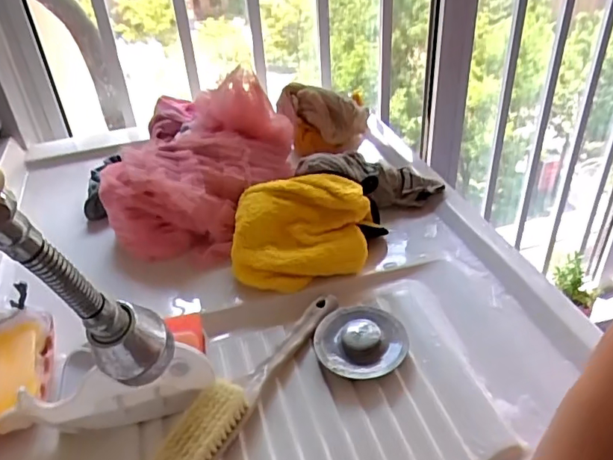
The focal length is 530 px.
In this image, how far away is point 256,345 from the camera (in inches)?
20.52

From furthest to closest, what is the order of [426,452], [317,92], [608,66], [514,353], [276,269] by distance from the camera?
[608,66], [317,92], [276,269], [514,353], [426,452]

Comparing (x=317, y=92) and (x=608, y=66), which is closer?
(x=317, y=92)

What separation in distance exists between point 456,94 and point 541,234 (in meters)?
0.691

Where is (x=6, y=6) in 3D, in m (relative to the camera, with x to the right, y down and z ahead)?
(-0.455, -0.339, 0.803)

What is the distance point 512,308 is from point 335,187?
0.688 feet

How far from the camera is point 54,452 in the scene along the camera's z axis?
0.423 metres

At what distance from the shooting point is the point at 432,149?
115.4cm

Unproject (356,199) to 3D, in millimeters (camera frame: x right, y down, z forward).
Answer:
(51, -31, 544)

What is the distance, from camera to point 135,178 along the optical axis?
58.0cm

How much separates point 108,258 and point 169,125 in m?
0.224

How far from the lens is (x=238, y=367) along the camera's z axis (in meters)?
0.533

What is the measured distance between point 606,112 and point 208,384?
1.301 m

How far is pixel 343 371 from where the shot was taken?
1.492 ft

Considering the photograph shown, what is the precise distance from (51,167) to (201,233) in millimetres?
327

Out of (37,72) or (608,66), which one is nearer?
(37,72)

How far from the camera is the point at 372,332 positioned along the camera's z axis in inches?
18.64

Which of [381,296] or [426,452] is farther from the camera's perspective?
[381,296]

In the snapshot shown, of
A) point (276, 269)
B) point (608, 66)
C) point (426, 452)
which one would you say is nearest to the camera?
point (426, 452)

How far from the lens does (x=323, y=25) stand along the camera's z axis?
88.7 centimetres

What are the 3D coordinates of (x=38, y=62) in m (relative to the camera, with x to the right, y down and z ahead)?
(-0.435, -0.272, 0.859)

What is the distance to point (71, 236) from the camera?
635mm

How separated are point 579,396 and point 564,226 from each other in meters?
1.375
